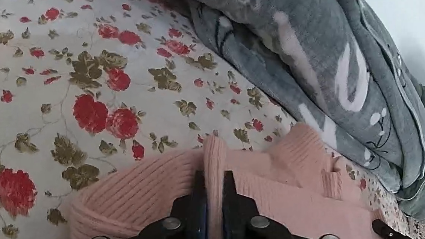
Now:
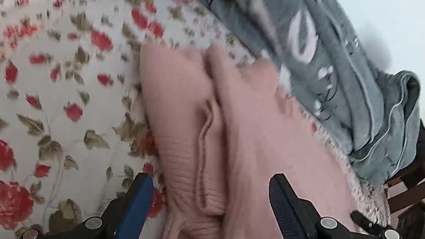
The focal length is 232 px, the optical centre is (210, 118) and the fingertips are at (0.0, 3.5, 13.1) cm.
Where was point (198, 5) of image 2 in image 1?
[203, 52]
